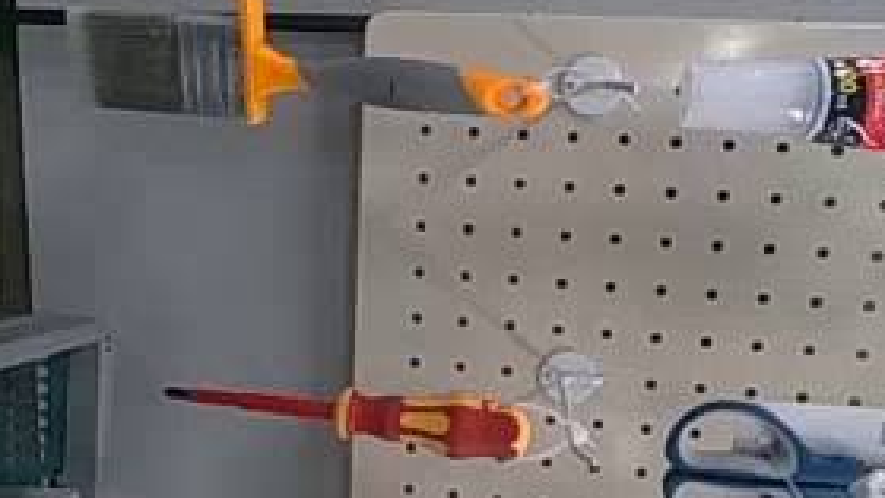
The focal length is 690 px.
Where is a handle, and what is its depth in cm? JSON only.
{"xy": [461, 426], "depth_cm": 34.4}
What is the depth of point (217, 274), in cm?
48.0
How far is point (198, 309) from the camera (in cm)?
48.7
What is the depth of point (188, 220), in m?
0.48
